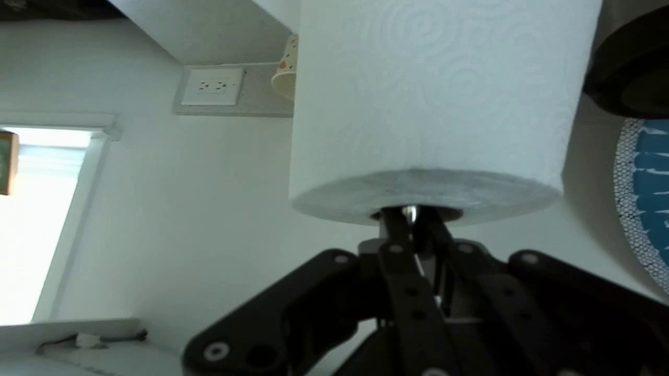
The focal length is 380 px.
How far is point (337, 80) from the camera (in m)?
0.14
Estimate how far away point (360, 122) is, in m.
0.14
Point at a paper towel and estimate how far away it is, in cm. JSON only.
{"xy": [440, 80], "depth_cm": 12.9}
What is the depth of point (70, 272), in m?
0.76
